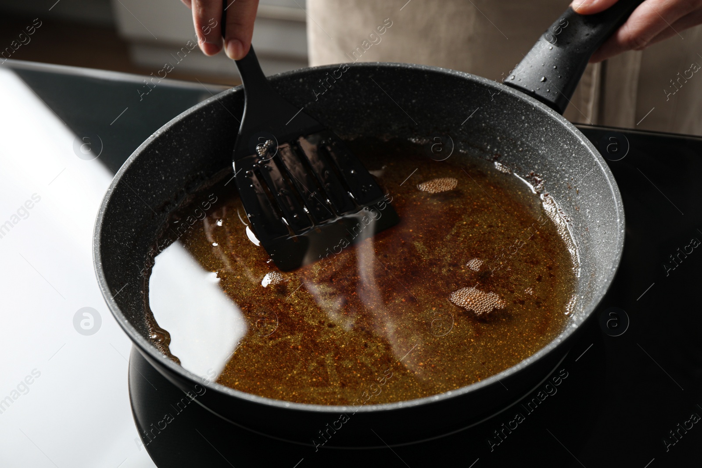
**Question:** How far does the speckled pan rim lie from the point of view of this shot? I need it in cm.
**Answer:** Approximately 43.5 centimeters

**Question:** Guess how far the spot at 59,312 is from the lens. I need it in cm.
**Answer:** Approximately 54.3 centimeters

**Question:** Check: the spot at 75,354 nearer than 100 centimeters to camera?
**Answer:** Yes

**Question:** Taking 22 centimeters as the threshold, is the spot at 628,302 beyond it from the camera?
**Answer:** Yes

**Question:** Work out how far the spot at 664,173 is from the camera's viewpoint. I need it in cm.
**Answer:** Approximately 60.0 centimeters

